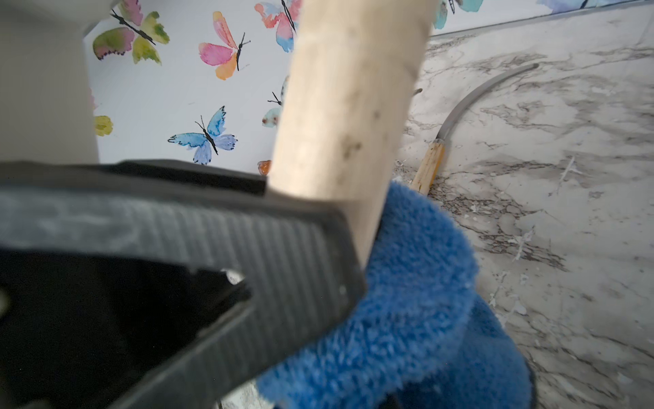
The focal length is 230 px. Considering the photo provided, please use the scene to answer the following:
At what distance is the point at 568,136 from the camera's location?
0.247 meters

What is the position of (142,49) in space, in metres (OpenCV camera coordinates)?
(-0.355, -0.274, 0.435)

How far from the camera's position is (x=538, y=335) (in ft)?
0.618

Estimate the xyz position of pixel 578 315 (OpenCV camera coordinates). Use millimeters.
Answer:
(199, 83, 181)

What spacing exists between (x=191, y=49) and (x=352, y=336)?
61.2cm

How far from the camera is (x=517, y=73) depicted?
320 mm

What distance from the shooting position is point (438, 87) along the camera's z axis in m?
0.396

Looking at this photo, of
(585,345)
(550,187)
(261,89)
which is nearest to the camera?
(585,345)

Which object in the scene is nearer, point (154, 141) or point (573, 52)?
point (573, 52)

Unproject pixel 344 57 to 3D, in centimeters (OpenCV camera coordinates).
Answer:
(0.2, -2.1, 3.5)

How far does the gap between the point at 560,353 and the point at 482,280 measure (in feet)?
0.225

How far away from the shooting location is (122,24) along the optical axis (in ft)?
1.344

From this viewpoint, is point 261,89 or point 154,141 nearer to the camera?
point 154,141

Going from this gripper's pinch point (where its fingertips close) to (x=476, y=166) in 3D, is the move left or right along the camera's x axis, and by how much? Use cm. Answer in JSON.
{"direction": "right", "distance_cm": 18.2}

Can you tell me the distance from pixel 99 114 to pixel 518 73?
0.709 metres

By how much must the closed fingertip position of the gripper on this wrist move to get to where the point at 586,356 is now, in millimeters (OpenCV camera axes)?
(187, 55, 75)

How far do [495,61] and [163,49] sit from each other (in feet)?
1.969

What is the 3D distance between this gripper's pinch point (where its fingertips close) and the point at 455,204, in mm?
244

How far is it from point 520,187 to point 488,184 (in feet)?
0.094

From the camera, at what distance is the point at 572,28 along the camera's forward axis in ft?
1.013

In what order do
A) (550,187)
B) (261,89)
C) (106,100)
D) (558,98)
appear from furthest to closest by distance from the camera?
(261,89), (106,100), (558,98), (550,187)

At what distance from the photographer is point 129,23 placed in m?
0.414

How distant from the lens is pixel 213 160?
0.563 meters

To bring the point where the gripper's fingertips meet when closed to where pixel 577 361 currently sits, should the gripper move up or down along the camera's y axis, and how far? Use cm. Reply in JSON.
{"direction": "down", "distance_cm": 6.0}

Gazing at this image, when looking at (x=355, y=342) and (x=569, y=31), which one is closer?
(x=355, y=342)

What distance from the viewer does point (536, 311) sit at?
196 millimetres

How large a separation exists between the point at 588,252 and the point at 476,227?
84 millimetres
